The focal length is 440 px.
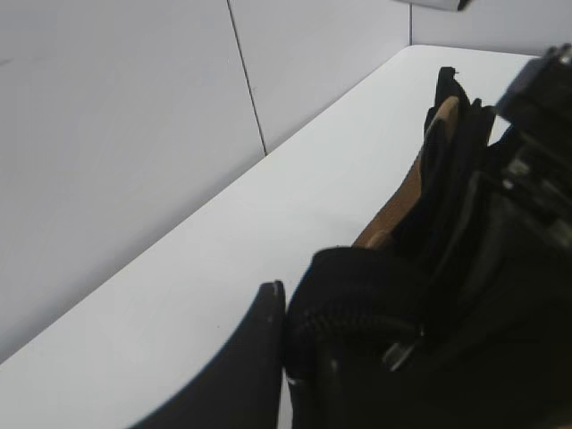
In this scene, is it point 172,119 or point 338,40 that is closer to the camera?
point 172,119

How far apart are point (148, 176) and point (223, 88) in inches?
5.44

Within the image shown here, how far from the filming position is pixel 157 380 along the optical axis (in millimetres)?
357

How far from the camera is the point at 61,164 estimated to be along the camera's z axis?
15.92 inches

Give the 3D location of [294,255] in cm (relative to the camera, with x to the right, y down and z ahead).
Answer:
(0.9, 5.6, 44.5)

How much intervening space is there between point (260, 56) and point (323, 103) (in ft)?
0.521

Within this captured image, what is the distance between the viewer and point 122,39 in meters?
0.418

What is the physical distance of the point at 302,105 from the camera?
64.5 centimetres

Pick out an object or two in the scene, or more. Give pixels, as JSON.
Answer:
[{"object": "zipper teeth", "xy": [349, 321]}]

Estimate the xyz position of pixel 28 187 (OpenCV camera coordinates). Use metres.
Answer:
(-0.226, -0.011, 0.388)

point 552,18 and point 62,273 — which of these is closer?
point 62,273

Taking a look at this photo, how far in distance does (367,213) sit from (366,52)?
1.209ft

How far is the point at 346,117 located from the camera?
656 millimetres

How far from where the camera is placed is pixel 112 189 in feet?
1.473

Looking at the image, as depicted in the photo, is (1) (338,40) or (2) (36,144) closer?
(2) (36,144)

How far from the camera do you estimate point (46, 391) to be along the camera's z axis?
36.7 centimetres

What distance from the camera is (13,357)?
40.1cm

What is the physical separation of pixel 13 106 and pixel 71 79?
53 millimetres
